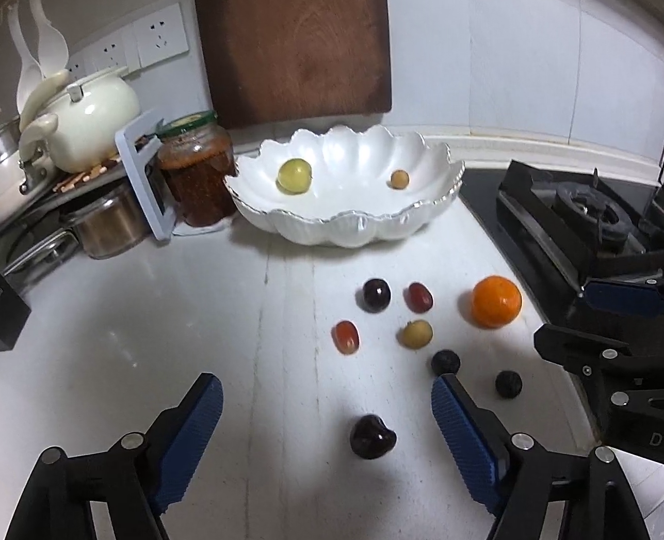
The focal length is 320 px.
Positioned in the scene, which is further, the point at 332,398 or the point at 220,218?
the point at 220,218

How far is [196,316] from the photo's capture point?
0.937ft

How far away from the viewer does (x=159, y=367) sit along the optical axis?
0.243 metres

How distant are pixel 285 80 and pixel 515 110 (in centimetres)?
40.5

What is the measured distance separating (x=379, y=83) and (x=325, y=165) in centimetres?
15.3

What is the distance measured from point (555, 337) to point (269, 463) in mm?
185

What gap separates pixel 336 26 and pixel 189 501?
1.774ft

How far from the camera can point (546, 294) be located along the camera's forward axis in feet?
0.850

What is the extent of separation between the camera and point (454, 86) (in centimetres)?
43.6

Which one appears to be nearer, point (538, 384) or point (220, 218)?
point (538, 384)

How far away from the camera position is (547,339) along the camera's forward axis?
123 millimetres

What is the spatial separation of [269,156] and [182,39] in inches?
9.69

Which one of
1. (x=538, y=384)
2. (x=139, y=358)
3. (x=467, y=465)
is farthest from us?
(x=139, y=358)

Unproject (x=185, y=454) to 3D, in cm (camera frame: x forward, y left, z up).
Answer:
(7.1, 4.1, -5.1)

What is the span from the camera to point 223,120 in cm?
42.6

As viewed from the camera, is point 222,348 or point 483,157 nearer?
point 222,348

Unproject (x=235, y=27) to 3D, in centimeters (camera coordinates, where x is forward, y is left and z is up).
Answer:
(33.4, 13.1, 34.3)

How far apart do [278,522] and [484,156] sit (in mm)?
596

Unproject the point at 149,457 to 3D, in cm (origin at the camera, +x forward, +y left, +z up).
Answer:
(6.0, 4.7, -4.7)

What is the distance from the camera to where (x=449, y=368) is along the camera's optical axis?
0.689 ft

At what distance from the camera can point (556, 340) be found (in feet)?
0.387

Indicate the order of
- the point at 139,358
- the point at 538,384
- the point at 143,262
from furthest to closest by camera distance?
1. the point at 143,262
2. the point at 139,358
3. the point at 538,384

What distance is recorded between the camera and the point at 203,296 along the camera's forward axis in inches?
12.11
